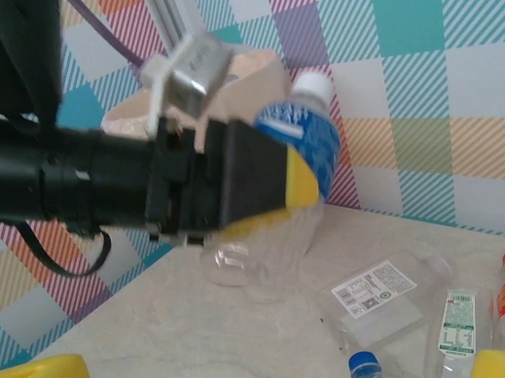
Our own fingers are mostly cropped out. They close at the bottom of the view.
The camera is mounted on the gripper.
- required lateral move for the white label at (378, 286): right
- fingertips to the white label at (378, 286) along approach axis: 31.3 centimetres
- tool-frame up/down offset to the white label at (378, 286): 19.1 centimetres down
